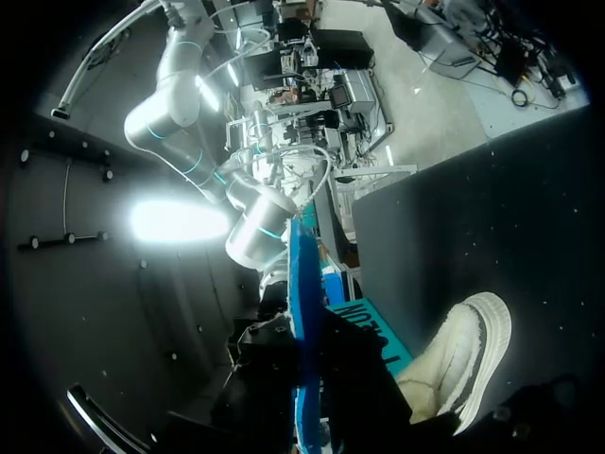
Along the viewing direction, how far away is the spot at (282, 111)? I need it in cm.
Estimated at 164.4 centimeters.
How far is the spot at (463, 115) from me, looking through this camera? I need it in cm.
Roughly 66.6 centimeters from the viewpoint.
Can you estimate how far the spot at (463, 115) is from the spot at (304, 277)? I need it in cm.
It's about 115.6 centimeters.
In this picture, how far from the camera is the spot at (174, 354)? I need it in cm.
I'd say 184.3 centimeters.
